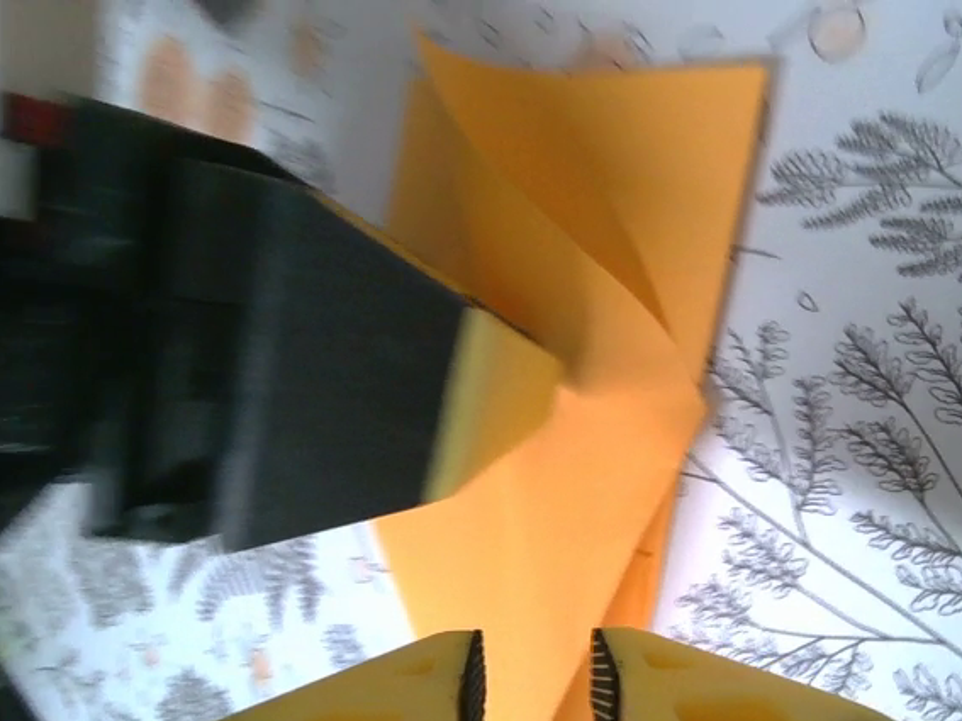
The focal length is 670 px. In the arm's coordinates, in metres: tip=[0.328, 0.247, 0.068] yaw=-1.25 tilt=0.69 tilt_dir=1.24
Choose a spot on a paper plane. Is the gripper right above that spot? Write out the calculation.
Paper plane: at (577, 340)
Going straight down, the gripper lands at: (687, 560)
Gap right in the image ≈ -0.024 m
Gap up in the image ≈ 0.049 m
Image right, in the arm's axes = (cos(yaw), sin(yaw)) = (cos(-1.25), sin(-1.25)) = (0.315, -0.949)
Image up, in the arm's axes = (-sin(yaw), cos(yaw)) = (0.949, 0.315)
Move = gap right × image right + gap up × image up = -0.024 × (0.315, -0.949) + 0.049 × (0.949, 0.315) = (0.039, 0.038) m
Goal = tip + move = (0.328, 0.247) + (0.039, 0.038) = (0.367, 0.285) m
Length of the move = √(0.039² + 0.038²) = 0.054 m
Lined up (within 0.02 m)? 0.054 ≥ 0.02, so no
